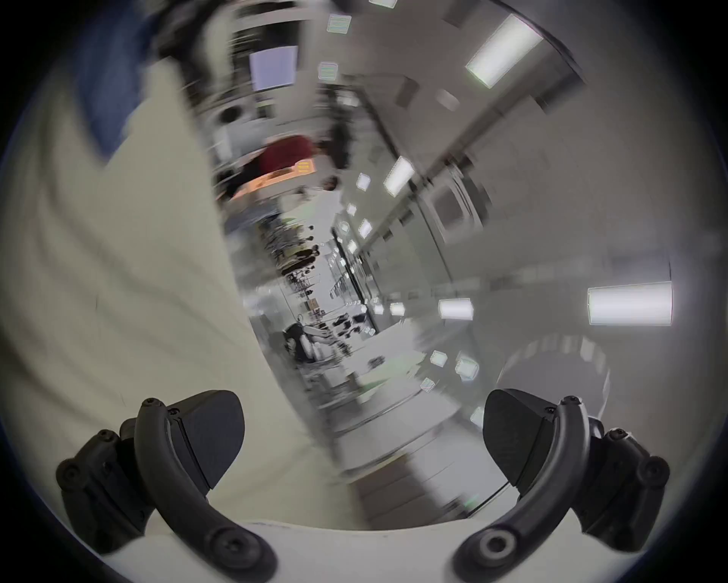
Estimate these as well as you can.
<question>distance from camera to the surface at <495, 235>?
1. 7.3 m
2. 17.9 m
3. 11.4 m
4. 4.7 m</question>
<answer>4</answer>
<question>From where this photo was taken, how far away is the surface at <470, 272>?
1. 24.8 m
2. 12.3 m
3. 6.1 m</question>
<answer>3</answer>
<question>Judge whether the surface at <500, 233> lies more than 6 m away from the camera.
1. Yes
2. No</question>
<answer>2</answer>
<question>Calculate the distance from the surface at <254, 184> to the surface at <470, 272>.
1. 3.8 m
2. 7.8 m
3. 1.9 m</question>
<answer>2</answer>
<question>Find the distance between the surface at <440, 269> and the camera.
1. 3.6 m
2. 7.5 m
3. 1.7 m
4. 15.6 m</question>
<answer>2</answer>
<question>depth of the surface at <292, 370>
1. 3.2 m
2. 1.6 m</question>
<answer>1</answer>
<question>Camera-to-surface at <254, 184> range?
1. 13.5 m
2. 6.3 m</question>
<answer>2</answer>
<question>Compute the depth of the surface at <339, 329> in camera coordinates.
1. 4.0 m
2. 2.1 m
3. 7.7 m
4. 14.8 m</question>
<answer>1</answer>
